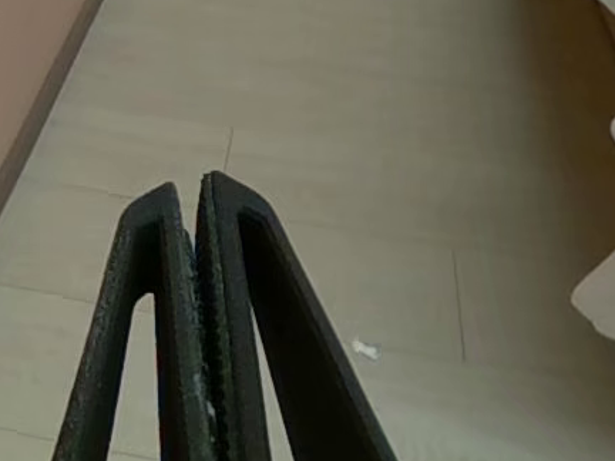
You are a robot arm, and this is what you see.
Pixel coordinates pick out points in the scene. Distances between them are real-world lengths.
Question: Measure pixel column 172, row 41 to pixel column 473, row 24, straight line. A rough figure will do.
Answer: 522 mm

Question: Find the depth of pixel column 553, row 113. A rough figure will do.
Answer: 1478 mm

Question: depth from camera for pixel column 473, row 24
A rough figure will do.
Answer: 1679 mm

